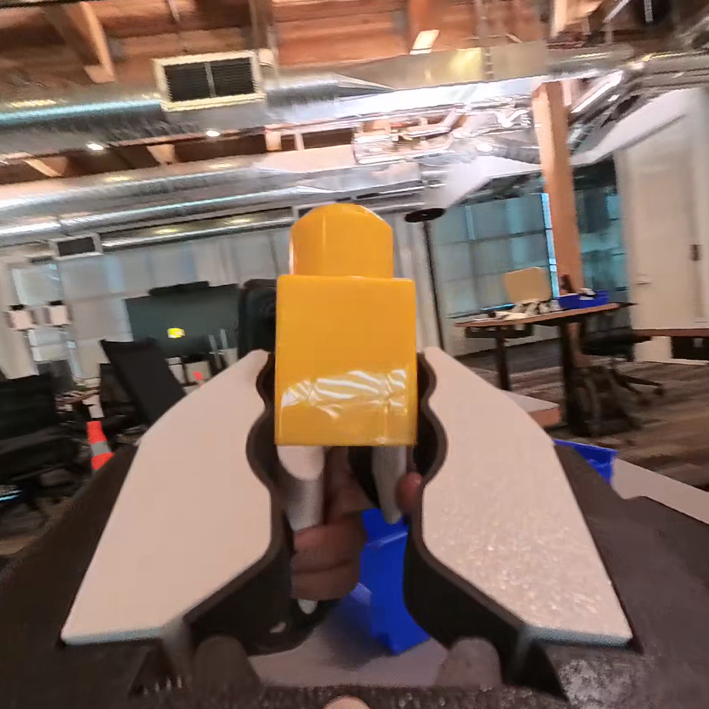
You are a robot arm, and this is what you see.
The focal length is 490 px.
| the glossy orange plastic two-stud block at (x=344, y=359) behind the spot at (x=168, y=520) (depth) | 3.0 cm |
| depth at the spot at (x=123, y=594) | 6.4 cm |
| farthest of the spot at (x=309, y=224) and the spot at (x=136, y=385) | The spot at (x=136, y=385) |
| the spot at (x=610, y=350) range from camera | 390.5 cm |
